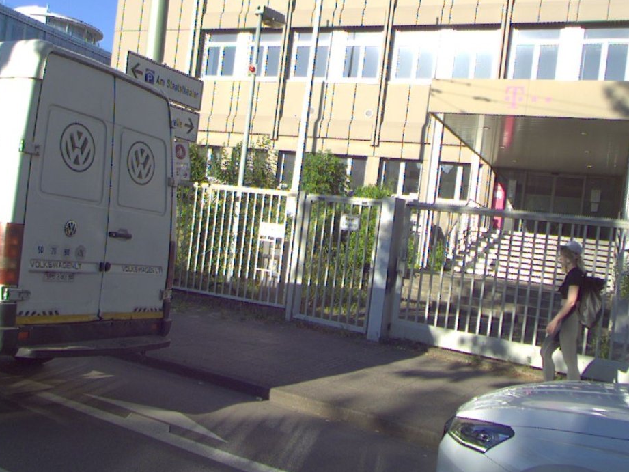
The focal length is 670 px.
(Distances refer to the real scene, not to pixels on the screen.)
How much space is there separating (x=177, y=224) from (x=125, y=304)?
0.92 metres

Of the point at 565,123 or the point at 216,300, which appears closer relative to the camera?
the point at 216,300

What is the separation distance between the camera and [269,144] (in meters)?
25.9

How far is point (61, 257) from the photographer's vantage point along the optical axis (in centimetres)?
470

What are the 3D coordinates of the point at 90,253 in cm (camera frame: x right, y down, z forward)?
(-169, 13, 499)

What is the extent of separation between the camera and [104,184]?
512 centimetres

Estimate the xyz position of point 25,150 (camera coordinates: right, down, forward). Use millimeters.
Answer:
(-1927, -546, 4400)

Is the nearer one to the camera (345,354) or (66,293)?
(66,293)

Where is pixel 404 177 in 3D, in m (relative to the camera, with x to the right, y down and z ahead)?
(3.65, -2.29, 27.91)

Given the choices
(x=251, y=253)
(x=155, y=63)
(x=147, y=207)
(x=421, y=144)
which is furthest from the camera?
(x=421, y=144)

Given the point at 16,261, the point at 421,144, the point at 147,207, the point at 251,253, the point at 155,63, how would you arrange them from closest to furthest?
the point at 16,261 < the point at 147,207 < the point at 155,63 < the point at 251,253 < the point at 421,144

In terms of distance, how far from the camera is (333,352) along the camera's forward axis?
8.73 metres

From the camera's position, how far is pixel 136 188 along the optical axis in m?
5.43

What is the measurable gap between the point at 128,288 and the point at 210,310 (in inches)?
214

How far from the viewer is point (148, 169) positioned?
5.57 m

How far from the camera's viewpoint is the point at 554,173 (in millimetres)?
25553

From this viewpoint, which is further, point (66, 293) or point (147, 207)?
point (147, 207)

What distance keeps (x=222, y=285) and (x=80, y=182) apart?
253 inches

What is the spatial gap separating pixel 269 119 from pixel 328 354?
22615mm

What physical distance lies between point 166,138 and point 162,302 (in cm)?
137

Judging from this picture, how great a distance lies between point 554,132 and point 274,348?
12208mm

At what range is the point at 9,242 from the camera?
4.35 metres

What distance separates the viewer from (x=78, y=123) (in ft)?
15.9
